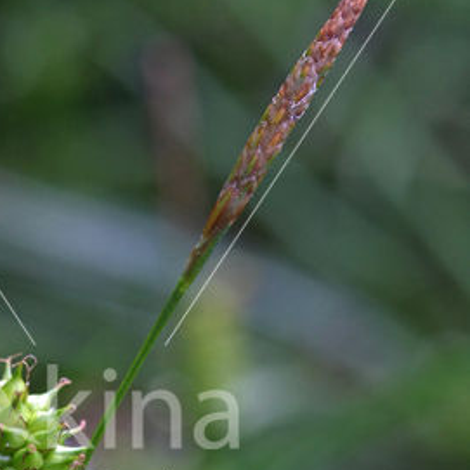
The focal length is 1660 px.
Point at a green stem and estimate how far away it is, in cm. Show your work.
Pixel: (151, 339)
Edge pixels: (85, 465), (208, 241)
Apparent span = √((208 − 85)² + (465 − 241)²) = 256 px
True span ≈ 1.3 cm
Distance = focal length × true span / apparent span = 1660 × 1.3 / 256 = 8.4 cm
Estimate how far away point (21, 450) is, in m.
0.09
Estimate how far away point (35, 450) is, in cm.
9.2
